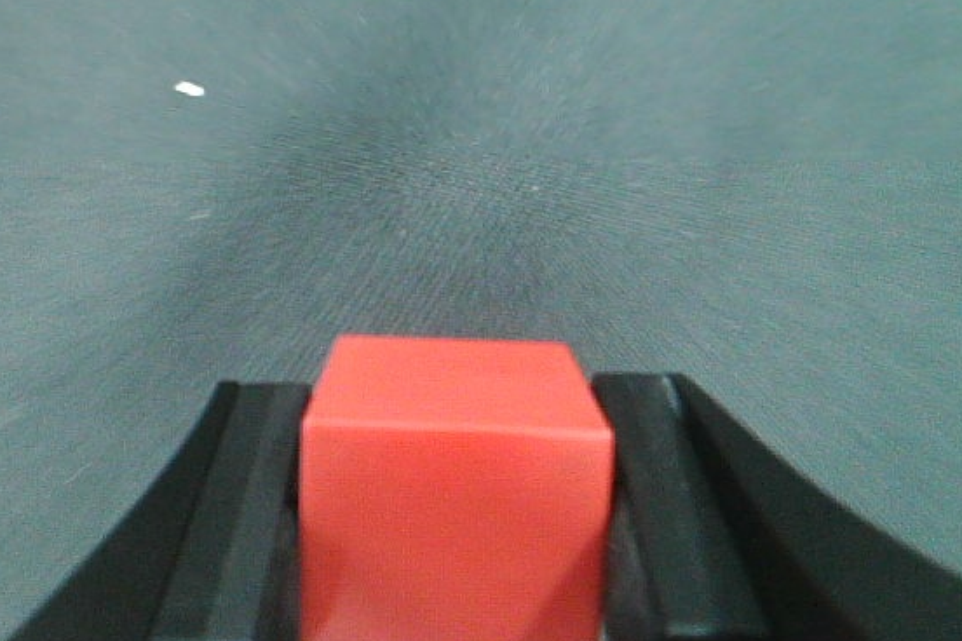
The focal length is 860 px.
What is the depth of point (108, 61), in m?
0.254
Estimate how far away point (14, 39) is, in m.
0.255
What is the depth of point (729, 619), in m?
0.072
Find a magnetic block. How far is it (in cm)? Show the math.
Pixel: (459, 457)
Opposite edges: (300, 492), (610, 492)
Size in the image = 610 − 300 = 310 px
Real size ≈ 3.3 cm
Distance = focal length × real size ÷ size in the image = 860 × 3.3 ÷ 310 = 9.2 cm
